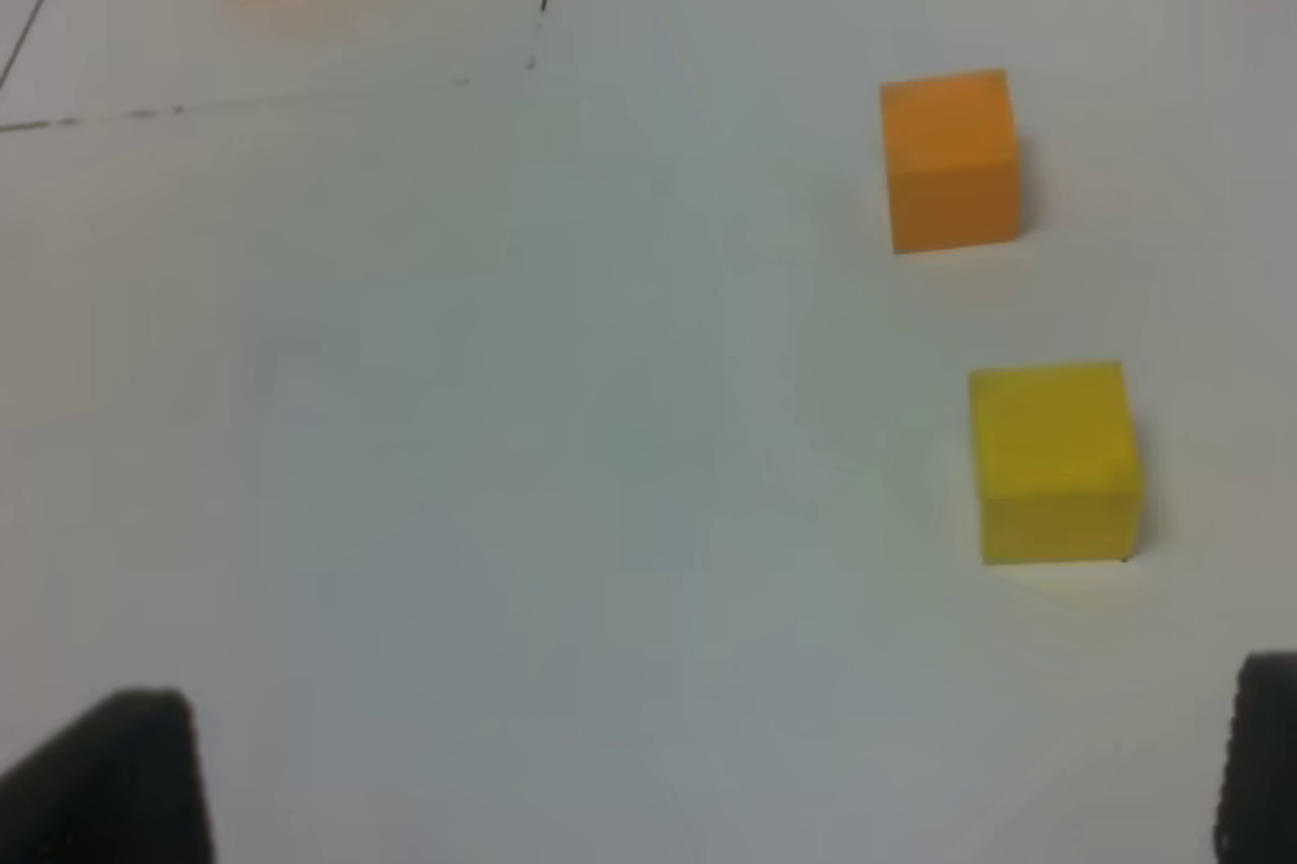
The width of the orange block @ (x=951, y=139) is 4 centimeters.
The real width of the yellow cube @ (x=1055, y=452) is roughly 4 centimeters.
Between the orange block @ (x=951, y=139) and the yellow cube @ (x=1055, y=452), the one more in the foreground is the yellow cube.
